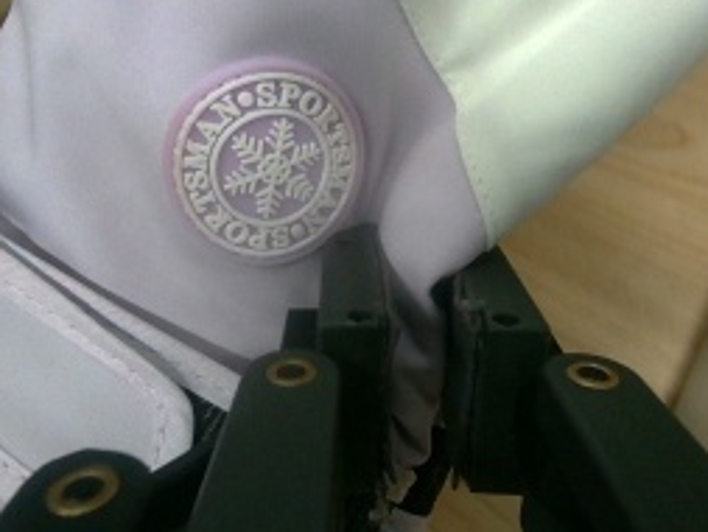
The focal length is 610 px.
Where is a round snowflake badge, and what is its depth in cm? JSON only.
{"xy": [267, 163], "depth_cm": 8.9}
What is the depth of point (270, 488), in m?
0.053
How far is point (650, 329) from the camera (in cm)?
17.4
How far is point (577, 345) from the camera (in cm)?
17.5
